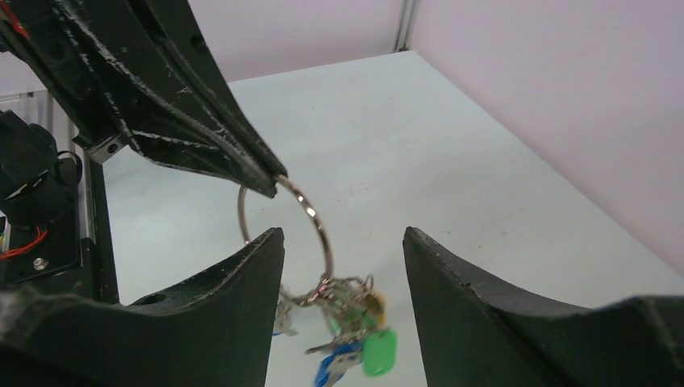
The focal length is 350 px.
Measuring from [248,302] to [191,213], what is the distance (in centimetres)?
43.7

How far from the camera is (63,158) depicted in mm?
512

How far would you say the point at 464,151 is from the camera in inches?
25.00

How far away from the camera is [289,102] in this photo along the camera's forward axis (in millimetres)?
677

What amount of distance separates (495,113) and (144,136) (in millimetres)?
693

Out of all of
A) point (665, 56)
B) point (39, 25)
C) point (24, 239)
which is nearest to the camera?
point (39, 25)

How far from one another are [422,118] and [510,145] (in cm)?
17.4

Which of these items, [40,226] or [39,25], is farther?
[40,226]

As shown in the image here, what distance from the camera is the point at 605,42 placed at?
0.508m

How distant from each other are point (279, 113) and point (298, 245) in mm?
292

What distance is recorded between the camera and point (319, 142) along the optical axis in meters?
0.610

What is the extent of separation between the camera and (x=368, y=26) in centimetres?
84.0

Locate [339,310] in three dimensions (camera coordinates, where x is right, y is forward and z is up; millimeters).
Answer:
(-3, 200, -66)

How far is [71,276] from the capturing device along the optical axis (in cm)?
40.6

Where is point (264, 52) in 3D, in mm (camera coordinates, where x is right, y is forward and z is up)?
(-179, 766, 317)

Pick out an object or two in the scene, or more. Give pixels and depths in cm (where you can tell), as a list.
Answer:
- ring [315, 220]
- keys [359, 339]: 20.5 cm

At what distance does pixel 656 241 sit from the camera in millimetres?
521

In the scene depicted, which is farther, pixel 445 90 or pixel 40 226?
pixel 445 90
